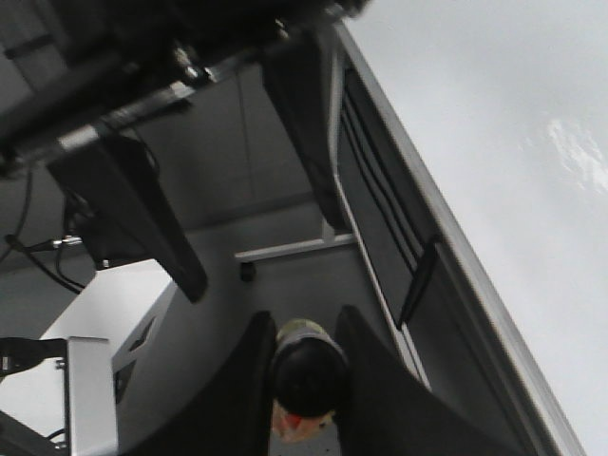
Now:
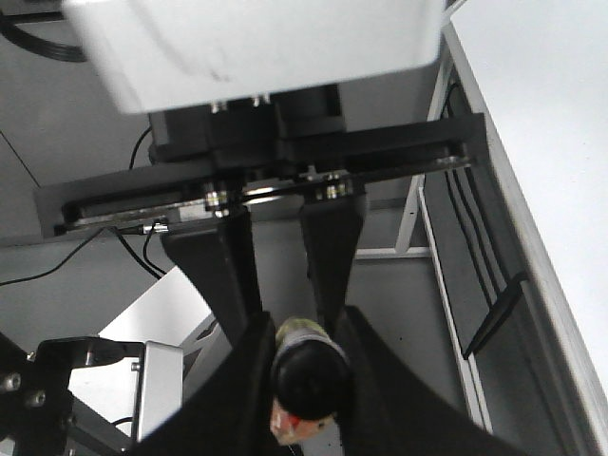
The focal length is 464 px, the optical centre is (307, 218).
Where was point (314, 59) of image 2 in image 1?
out of view
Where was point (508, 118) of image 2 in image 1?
[400, 92]
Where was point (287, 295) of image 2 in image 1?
[222, 303]
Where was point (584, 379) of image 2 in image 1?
[497, 317]
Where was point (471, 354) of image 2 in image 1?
[403, 324]
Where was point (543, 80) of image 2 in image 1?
[426, 52]
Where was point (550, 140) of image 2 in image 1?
[439, 106]
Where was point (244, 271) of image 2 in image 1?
moved
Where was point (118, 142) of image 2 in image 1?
hidden
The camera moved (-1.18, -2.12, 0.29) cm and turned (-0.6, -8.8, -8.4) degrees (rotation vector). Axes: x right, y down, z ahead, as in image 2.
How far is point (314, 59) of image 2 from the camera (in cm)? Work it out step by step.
Same point in image 1: out of view, so can't triangulate
Estimated depth ≈ 7.8 cm
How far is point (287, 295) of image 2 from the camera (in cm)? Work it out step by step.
Same point in image 1: (222, 303)
Lens distortion: small
Corrected for the turn = (222, 303) rotated by (0.6, 8.8, 8.4) degrees = (283, 289)
Disparity in y = 289 - 295 = -6 px, too small to triangulate
Estimated depth ≈ 148.7 cm
